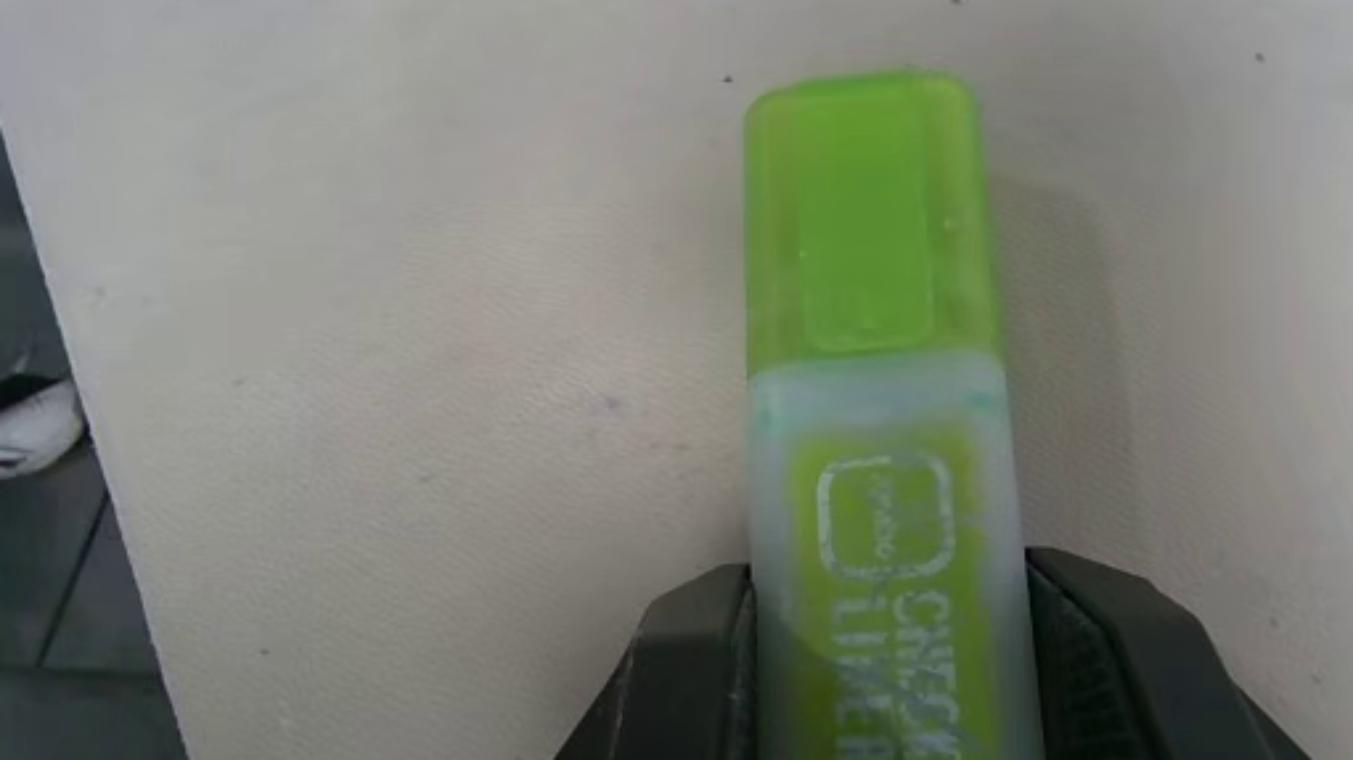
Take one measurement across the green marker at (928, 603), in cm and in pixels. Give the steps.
Actual span ~ 2.2 cm
Endpoints: (760, 605), (1025, 603)
Span in pixels = sqrt((1025 - 760)**2 + (605 - 603)**2) = 265 px
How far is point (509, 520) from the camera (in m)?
0.111
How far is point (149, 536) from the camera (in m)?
0.117
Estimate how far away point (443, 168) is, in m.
0.130
